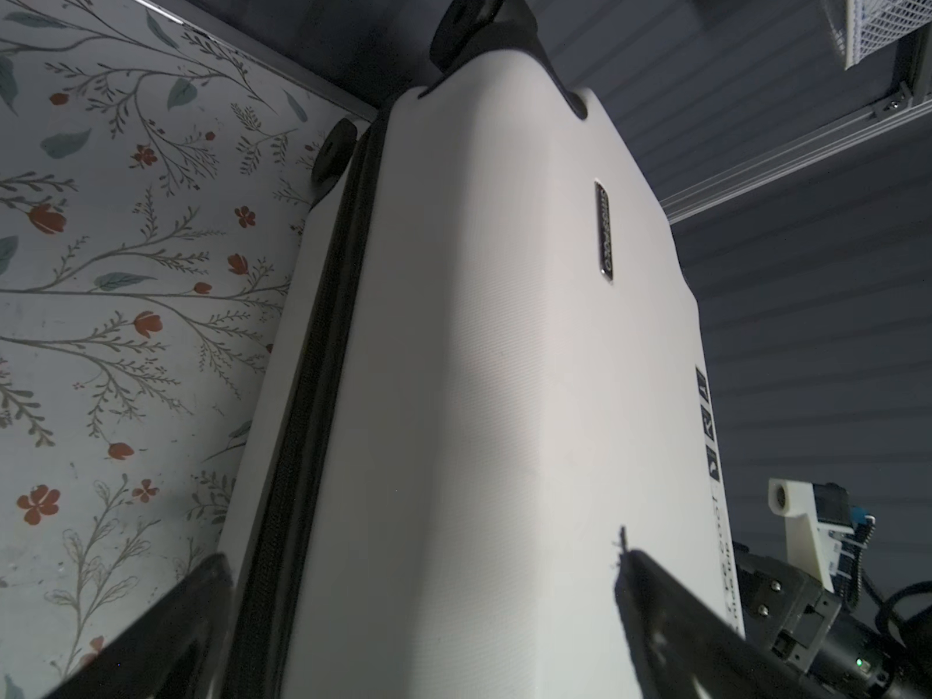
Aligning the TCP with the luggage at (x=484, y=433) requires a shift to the right.
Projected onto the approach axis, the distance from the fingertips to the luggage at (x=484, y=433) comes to 4.2 centimeters.
